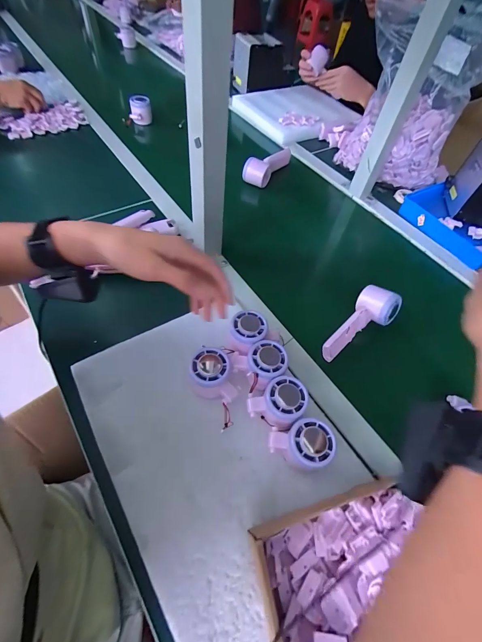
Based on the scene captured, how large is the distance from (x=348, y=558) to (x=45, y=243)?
1.496ft

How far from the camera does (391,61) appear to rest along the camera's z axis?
606 mm

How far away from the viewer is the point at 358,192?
748mm

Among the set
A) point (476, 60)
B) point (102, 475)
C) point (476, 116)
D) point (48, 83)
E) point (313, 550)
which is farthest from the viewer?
point (476, 116)

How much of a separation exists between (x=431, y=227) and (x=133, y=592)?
88.7 cm

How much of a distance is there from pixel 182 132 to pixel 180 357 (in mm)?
723

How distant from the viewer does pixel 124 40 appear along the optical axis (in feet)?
4.257

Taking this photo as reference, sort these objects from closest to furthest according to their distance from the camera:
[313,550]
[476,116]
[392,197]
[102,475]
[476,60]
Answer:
[313,550]
[102,475]
[476,60]
[392,197]
[476,116]

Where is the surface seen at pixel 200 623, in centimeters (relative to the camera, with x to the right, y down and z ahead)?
(-4.0, 30.0, 29.2)

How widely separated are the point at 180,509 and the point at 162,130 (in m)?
0.967

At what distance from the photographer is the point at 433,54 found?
0.511 meters

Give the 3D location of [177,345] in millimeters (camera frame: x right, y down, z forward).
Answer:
(-99, 37, 457)

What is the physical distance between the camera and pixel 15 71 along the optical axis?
1.050m

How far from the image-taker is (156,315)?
55.0cm

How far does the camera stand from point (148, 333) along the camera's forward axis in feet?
1.527

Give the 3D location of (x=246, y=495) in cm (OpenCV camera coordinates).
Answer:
(0.7, 21.1, 35.6)

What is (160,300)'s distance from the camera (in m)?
0.534

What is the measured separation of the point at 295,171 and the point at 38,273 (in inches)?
30.74

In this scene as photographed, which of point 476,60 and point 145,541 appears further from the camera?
point 476,60

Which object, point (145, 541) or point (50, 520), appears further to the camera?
point (50, 520)

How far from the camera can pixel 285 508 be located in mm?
349

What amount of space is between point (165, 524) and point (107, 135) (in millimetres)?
955

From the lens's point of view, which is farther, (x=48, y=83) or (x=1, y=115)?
(x=48, y=83)
